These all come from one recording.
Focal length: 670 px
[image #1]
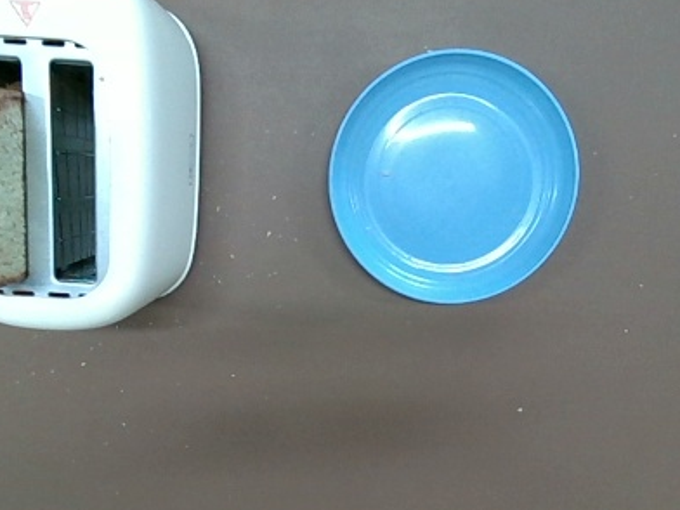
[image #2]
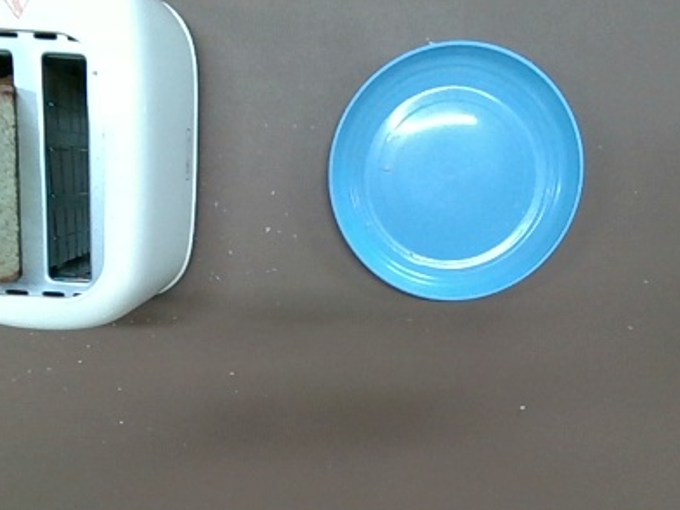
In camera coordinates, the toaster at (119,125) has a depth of 14.9 inches.
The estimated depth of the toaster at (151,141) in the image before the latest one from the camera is 15.9 inches.
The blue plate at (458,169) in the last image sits 21.1 inches from the camera.
